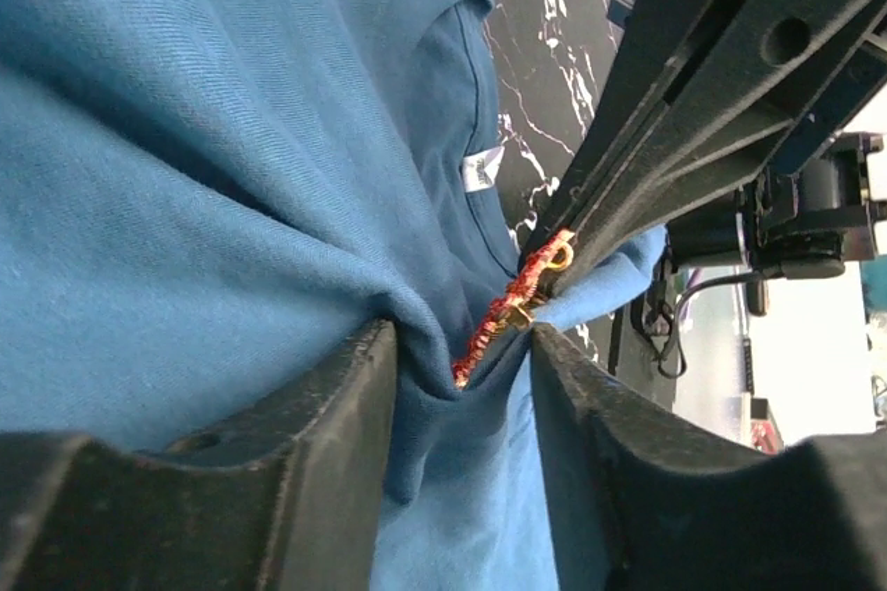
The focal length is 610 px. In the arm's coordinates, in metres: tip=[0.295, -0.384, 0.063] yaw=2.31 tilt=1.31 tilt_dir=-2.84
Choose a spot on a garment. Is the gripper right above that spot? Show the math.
Garment: at (195, 96)
Spot straight below the gripper: (443, 334)
Offset right in the picture ≈ -0.068 m
Offset up in the picture ≈ 0.037 m
Picture right, in the arm's axes = (cos(yaw), sin(yaw)) = (cos(2.31), sin(2.31)) = (-0.674, 0.739)
Picture up, in the arm's axes = (-sin(yaw), cos(yaw)) = (-0.739, -0.674)
Move = offset right * picture right + offset up * picture up = -0.068 * (-0.674, 0.739) + 0.037 * (-0.739, -0.674) = (0.018, -0.075) m
Goal = tip + move = (0.295, -0.384) + (0.018, -0.075) = (0.313, -0.459) m
Distance to move = sqrt(0.018^2 + (-0.075)^2) = 0.077 m
Lined up (within 0.02 m)? 0.077 >= 0.02, so no
